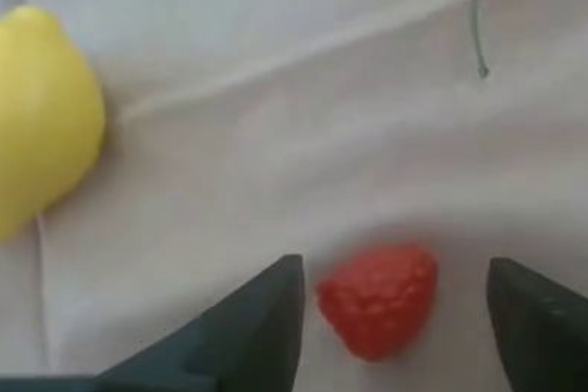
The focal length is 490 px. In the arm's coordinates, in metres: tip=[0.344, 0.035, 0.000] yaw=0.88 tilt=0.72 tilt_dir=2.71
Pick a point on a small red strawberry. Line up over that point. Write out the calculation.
Small red strawberry: at (380, 299)
Spot straight below the gripper: (401, 287)
Error right in the image ≈ -0.004 m
Error up in the image ≈ -0.003 m
Image right, in the arm's axes = (cos(yaw), sin(yaw)) = (cos(0.88), sin(0.88)) = (0.637, 0.771)
Image up, in the arm's axes = (-sin(yaw), cos(yaw)) = (-0.771, 0.637)
Move = error right × image right + error up × image up = -0.004 × (0.637, 0.771) + (-0.003) × (-0.771, 0.637) = (0.000, -0.005) m
New position = tip + move = (0.344, 0.035) + (0.000, -0.005) = (0.344, 0.030) m
Distance to move = √(0.000² + (-0.005)²) = 0.005 m
Already lined up (within 0.02 m)? 0.005 < 0.02, so yes
